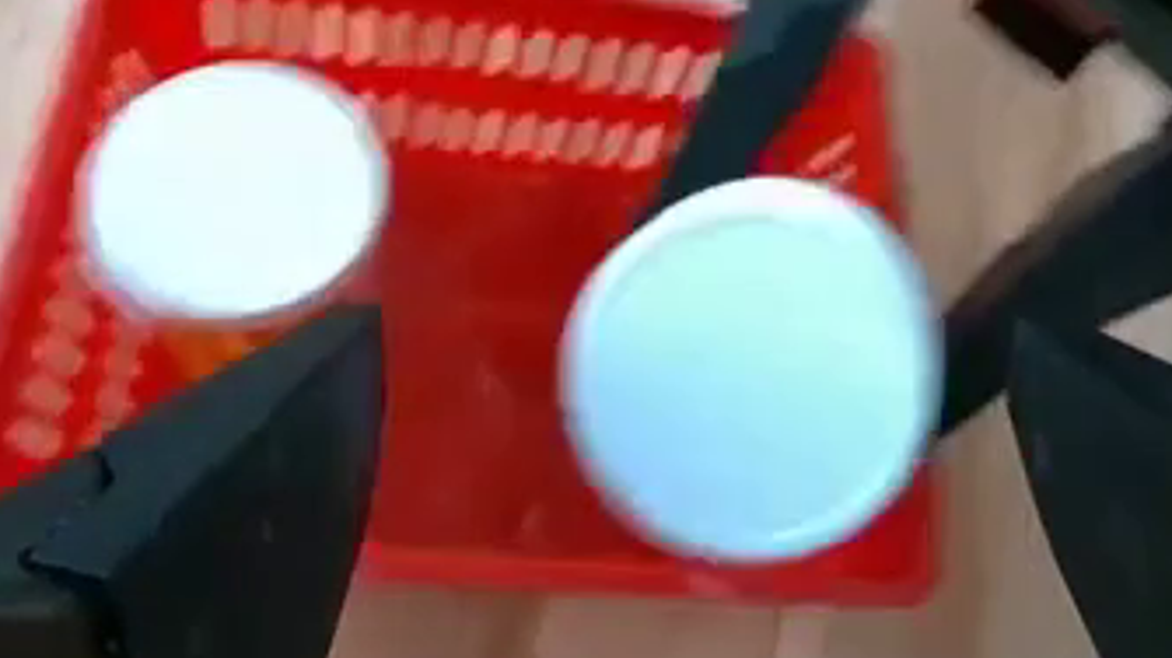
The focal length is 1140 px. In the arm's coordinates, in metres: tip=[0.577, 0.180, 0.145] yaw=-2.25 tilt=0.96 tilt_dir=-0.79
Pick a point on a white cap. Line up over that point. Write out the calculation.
White cap: pixel (750, 362)
Going straight down, the gripper lands at: (713, 379)
Error right in the image ~ 0.003 m
Error up in the image ~ 0.001 m
Image right, in the arm's axes = (cos(yaw), sin(yaw)) = (cos(-2.25), sin(-2.25)) = (-0.628, -0.778)
Image up, in the arm's axes = (-sin(yaw), cos(yaw)) = (0.778, -0.628)
Move = error right * image right + error up * image up = 0.003 * (-0.628, -0.778) + 0.001 * (0.778, -0.628) = (-0.001, -0.003) m
Target = tip + move = (0.577, 0.180) + (-0.001, -0.003) = (0.576, 0.177) m
Distance to move = sqrt((-0.001)**2 + (-0.003)**2) = 0.003 m
Lined up before moving (within 0.02 m)? 0.003 < 0.02, so yes
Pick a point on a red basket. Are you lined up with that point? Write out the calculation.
Red basket: pixel (523, 78)
Going straight down, the gripper lands at: (713, 379)
Error right in the image ~ -0.017 m
Error up in the image ~ 0.103 m
Image right, in the arm's axes = (cos(yaw), sin(yaw)) = (cos(-2.25), sin(-2.25)) = (-0.628, -0.778)
Image up, in the arm's axes = (-sin(yaw), cos(yaw)) = (0.778, -0.628)
Move = error right * image right + error up * image up = -0.017 * (-0.628, -0.778) + 0.103 * (0.778, -0.628) = (0.091, -0.051) m
Target = tip + move = (0.577, 0.180) + (0.091, -0.051) = (0.668, 0.129) m
Distance to move = sqrt(0.091**2 + (-0.051)**2) = 0.104 m
Lined up (within 0.02 m)? 0.104 >= 0.02, so no
